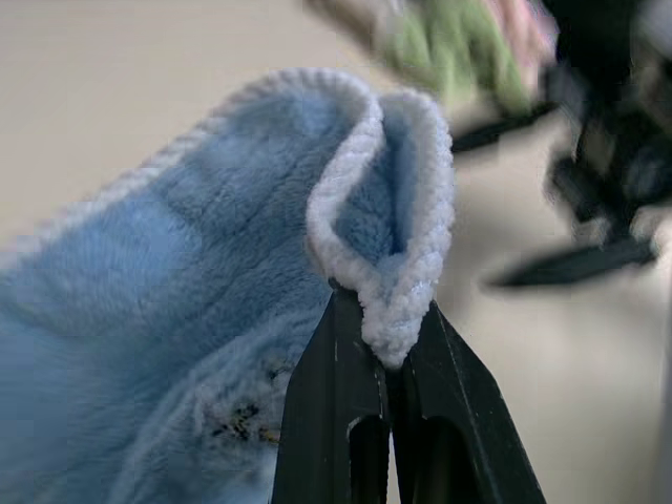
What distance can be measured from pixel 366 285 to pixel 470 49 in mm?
470

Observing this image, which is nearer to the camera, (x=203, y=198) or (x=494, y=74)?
(x=203, y=198)

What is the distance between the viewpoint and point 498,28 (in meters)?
0.438

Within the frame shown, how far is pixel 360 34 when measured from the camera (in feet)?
1.580

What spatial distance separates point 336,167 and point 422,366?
4.4 centimetres

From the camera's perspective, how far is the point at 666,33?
133 millimetres

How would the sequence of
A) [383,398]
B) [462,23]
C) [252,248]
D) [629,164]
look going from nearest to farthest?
[383,398]
[252,248]
[629,164]
[462,23]

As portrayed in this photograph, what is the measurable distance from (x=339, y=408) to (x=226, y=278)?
65 mm

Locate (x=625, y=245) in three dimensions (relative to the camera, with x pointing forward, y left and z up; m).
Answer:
(0.174, -0.123, 0.003)

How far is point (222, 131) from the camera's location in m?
0.103

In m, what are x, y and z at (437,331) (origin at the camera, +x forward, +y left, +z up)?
(0.068, -0.017, -0.013)

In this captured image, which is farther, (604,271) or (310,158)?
(604,271)

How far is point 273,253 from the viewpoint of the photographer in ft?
0.370

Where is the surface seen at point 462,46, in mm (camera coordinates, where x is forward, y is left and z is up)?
(448, -139, 226)

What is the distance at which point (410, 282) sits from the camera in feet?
0.225

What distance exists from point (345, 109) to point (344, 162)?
0.066 ft

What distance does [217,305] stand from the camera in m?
0.114

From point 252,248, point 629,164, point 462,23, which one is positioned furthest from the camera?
point 462,23

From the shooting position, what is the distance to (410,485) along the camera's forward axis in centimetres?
6.3

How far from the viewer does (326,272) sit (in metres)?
0.078

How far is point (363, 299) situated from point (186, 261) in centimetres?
6.1

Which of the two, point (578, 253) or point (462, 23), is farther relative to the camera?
point (462, 23)
